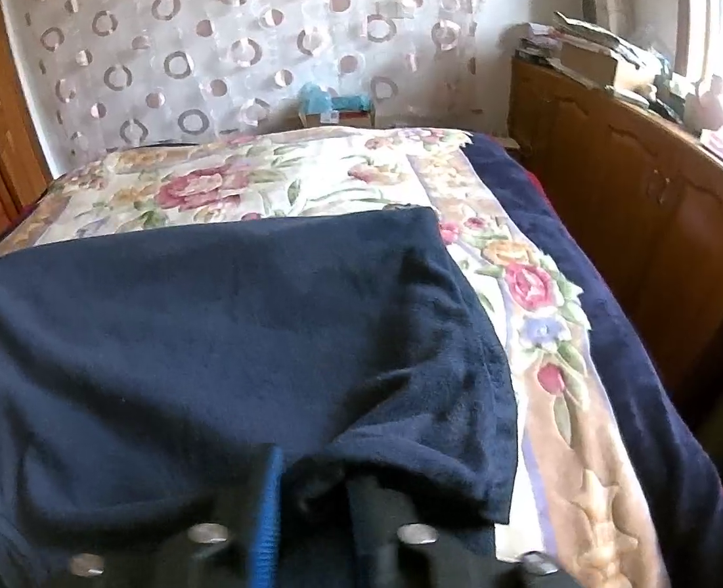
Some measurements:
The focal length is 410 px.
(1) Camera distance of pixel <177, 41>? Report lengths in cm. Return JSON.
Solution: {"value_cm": 149.5}
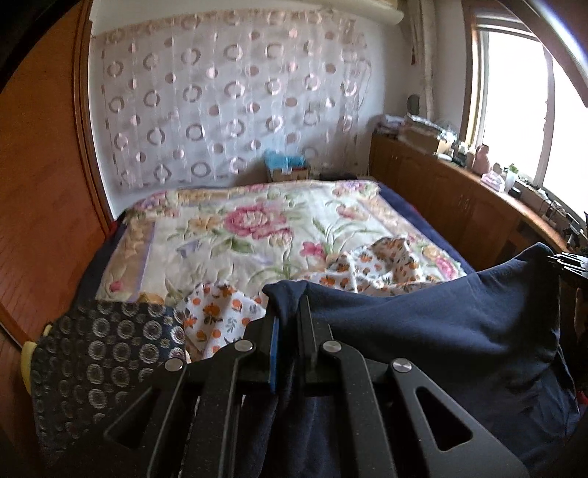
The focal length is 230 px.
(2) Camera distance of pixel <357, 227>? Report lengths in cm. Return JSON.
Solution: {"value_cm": 85.1}
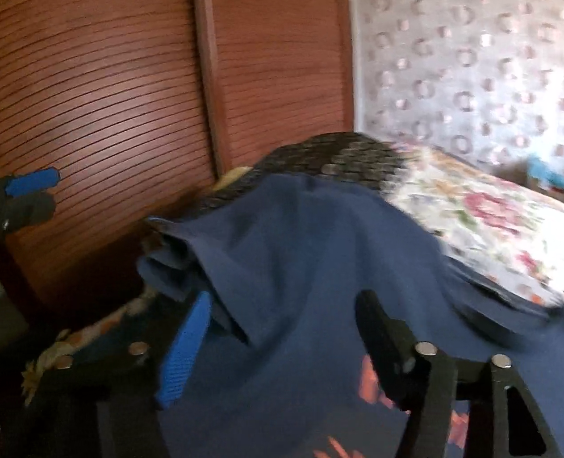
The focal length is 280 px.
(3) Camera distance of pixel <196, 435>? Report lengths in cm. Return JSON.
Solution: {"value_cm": 16.1}
